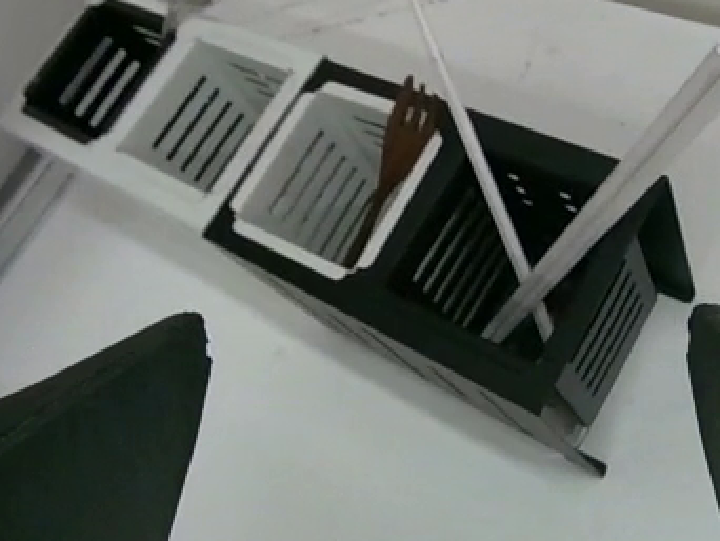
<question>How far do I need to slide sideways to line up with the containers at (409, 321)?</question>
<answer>For the containers at (409, 321): 2.1 cm to the left.</answer>
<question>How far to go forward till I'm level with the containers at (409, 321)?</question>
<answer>Roughly 10.3 cm.</answer>
